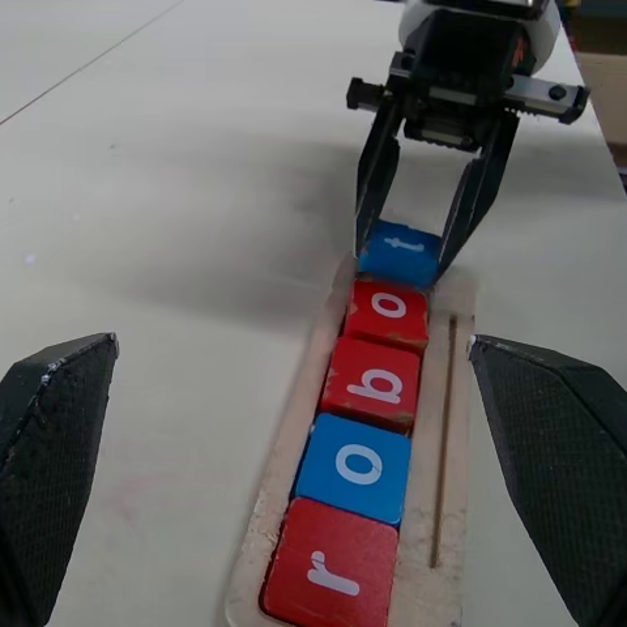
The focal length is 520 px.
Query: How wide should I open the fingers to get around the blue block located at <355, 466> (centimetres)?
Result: ~3.1 cm
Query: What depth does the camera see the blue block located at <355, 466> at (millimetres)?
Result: ~156 mm
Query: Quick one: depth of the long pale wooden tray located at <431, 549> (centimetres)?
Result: ~14.3 cm
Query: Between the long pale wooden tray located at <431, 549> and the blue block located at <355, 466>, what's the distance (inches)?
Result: ~1.2 in
